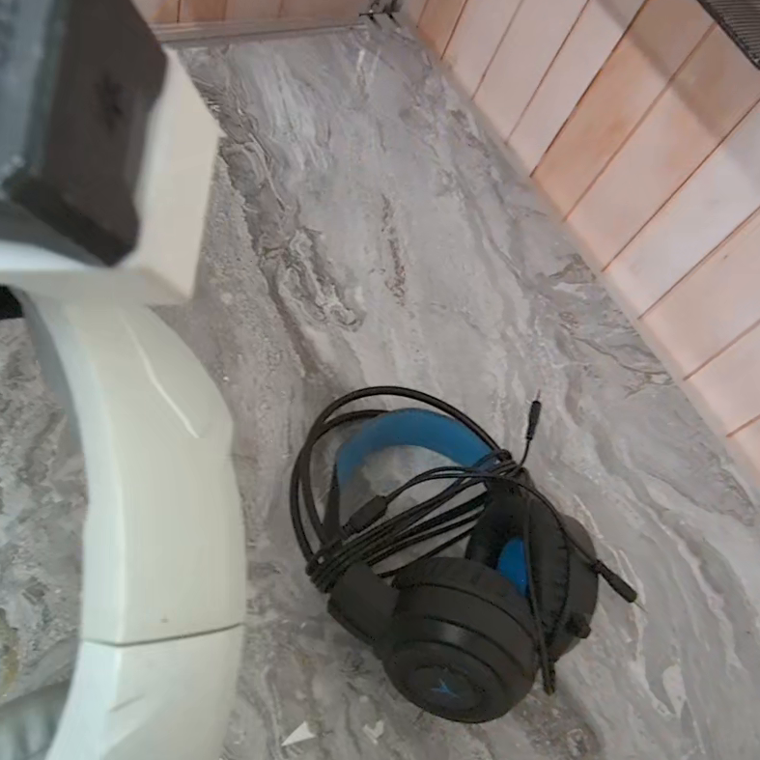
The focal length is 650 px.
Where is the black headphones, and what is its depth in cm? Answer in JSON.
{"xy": [471, 624], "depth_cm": 35.5}
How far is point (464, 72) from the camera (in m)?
0.777
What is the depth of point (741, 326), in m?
0.627
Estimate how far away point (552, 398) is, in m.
0.586
